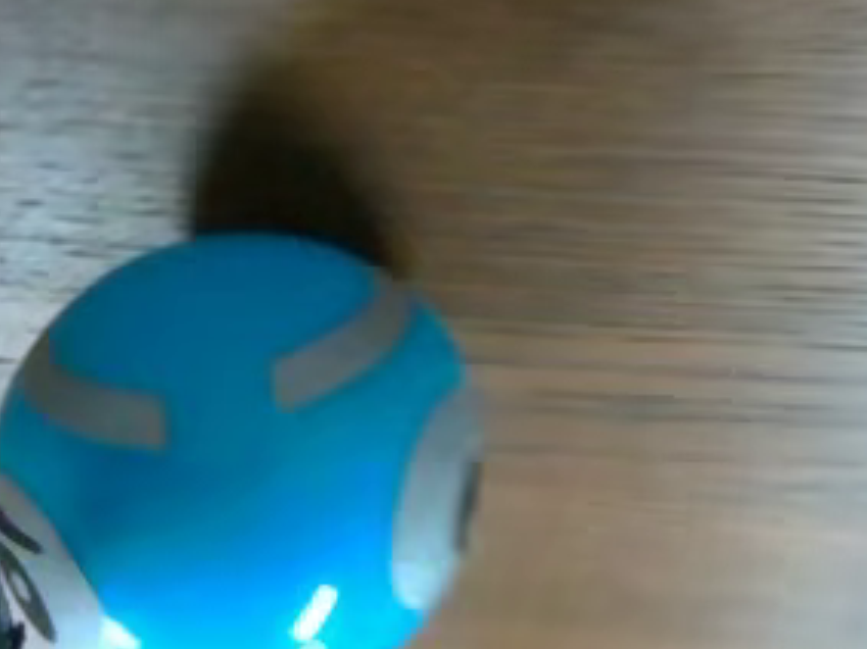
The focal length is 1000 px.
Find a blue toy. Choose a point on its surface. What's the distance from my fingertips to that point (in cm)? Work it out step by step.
Where the fingertips would meet: at (481, 584), depth ~ 9.5 cm
Blue toy: at (234, 457), depth ~ 10.0 cm
Ahead = object depth - fingertip depth = 10.0 - 9.5 = 0.5 cm
Right of the fingertips ~ -2.5 cm
Down from the fingertips ~ -1.1 cm
Straight-line distance = sqrt(ahead**2 + right**2 + down**2) = sqrt(0.5**2 + (-2.5)**2 + (-1.1)**2) = 2.8 cm
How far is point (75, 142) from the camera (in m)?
0.14
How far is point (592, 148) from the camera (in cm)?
12.9
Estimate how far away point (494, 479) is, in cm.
17.3
